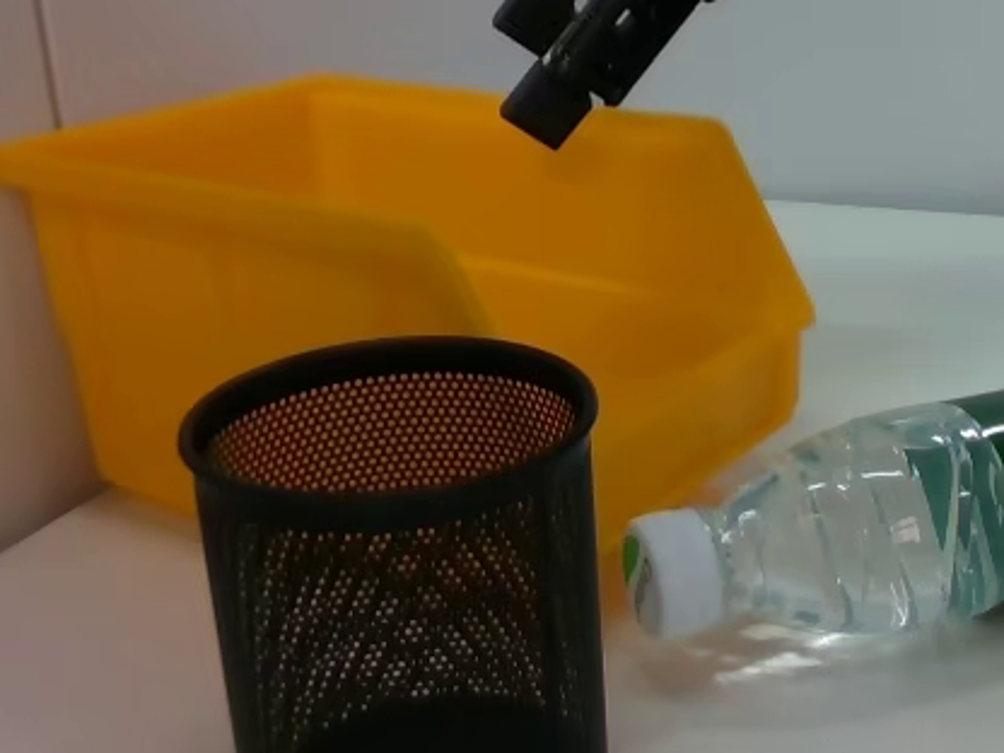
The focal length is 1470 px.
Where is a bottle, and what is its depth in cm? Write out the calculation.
Pixel: (918, 515)
Edges: (915, 406), (957, 617)
Apparent span = sqrt((957 - 915)**2 + (617 - 406)**2) = 215 px
Real span ~ 5.9 cm
Distance from the camera = focal length * real span / apparent span = 1470 * 5.9 / 215 = 40.3 cm
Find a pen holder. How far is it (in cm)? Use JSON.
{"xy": [399, 500], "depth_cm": 26.8}
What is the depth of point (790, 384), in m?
0.484
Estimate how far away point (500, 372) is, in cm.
33.7
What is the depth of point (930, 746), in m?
0.365
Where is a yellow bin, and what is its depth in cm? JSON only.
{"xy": [228, 235], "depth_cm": 41.5}
